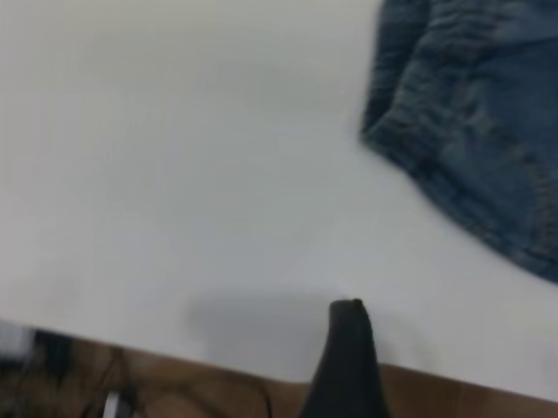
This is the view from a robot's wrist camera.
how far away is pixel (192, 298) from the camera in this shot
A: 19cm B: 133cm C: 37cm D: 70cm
C

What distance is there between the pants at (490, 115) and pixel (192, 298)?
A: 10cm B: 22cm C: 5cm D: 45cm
B

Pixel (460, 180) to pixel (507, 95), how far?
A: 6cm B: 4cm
A

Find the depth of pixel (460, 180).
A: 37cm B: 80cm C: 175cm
A

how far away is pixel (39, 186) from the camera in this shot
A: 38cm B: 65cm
A

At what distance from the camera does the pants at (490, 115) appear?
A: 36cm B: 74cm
A

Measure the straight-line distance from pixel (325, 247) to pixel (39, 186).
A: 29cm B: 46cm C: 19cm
C

